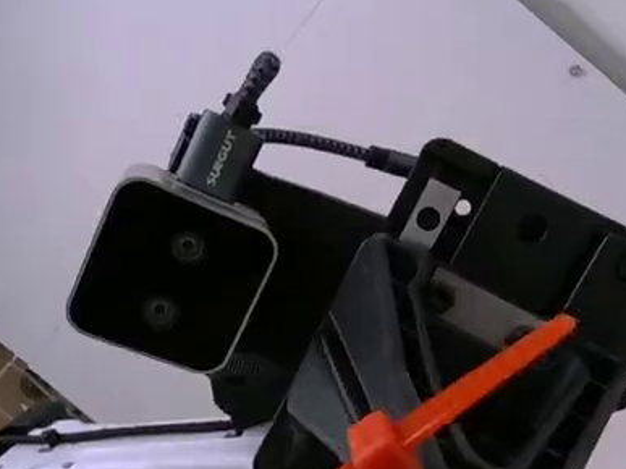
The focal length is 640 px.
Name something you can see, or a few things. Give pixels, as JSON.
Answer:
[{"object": "strap", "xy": [495, 364]}]

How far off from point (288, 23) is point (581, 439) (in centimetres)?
76.7

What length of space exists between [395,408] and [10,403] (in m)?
3.045

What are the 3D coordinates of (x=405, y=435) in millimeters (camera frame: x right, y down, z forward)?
(12, 26, 81)

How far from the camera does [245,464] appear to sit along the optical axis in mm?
261

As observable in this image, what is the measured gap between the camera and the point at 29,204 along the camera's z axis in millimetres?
830

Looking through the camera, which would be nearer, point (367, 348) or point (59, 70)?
point (367, 348)

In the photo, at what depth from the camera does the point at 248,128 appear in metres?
0.156

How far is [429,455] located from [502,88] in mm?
781

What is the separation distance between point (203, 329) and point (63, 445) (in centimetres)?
20.3

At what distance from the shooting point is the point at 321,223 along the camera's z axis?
6.61 inches

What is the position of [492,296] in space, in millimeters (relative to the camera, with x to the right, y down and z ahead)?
(39, 13, 136)

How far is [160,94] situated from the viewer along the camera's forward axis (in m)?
0.819

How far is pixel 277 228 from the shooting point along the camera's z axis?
6.58 inches

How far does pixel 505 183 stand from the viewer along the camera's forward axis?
0.147 metres

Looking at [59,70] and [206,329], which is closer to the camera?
[206,329]

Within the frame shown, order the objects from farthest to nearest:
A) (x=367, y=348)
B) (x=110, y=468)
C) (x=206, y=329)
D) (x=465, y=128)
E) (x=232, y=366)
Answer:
1. (x=465, y=128)
2. (x=110, y=468)
3. (x=232, y=366)
4. (x=206, y=329)
5. (x=367, y=348)

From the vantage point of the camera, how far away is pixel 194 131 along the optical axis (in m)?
0.158
